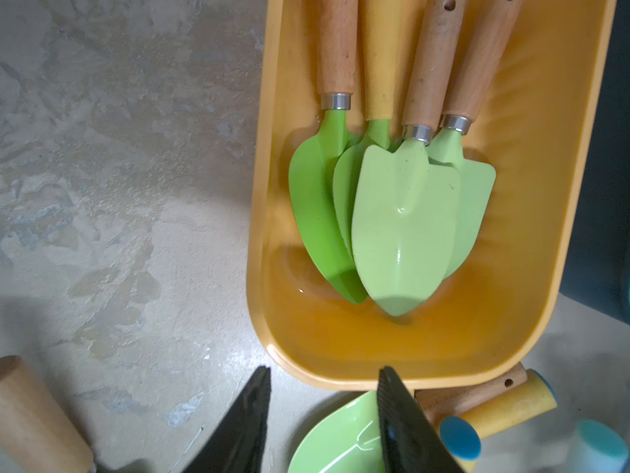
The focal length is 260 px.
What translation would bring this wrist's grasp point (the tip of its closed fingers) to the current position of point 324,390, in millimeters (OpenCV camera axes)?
(1, 57, 100)

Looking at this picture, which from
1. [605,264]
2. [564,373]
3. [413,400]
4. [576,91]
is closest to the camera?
[413,400]

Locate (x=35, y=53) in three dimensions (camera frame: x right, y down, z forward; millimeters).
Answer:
(-147, -91, 147)

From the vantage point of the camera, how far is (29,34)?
14.6 cm

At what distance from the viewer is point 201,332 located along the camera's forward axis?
0.587 feet

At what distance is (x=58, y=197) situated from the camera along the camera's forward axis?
0.519 ft

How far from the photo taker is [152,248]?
16.8cm

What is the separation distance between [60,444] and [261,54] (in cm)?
24.0

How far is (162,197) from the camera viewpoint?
165mm

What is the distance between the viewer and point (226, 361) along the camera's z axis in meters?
0.184

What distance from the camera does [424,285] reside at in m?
0.164

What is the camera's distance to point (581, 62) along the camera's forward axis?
0.123 metres

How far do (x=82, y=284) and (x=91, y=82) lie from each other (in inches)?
4.22

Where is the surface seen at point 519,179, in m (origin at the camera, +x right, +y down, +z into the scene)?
(0.126, -0.033, 0.153)

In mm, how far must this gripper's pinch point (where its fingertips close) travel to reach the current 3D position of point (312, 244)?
76

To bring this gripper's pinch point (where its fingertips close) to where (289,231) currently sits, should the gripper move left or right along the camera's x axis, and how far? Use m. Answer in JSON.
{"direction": "left", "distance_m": 0.022}

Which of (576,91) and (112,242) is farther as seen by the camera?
(112,242)

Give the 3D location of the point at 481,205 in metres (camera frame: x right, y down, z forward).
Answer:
(0.112, -0.020, 0.170)

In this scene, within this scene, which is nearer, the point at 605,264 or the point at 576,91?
the point at 576,91

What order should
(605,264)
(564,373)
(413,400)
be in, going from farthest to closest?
1. (564,373)
2. (605,264)
3. (413,400)

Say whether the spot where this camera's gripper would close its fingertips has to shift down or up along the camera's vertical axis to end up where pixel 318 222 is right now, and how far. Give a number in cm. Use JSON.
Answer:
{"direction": "up", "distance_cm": 5.7}

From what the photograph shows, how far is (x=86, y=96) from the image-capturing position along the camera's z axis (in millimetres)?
153

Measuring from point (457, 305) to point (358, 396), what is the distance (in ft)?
0.321

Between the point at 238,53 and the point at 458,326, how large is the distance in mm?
206

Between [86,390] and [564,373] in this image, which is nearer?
[86,390]

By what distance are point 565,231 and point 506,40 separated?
0.109 metres

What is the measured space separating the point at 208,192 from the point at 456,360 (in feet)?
0.559
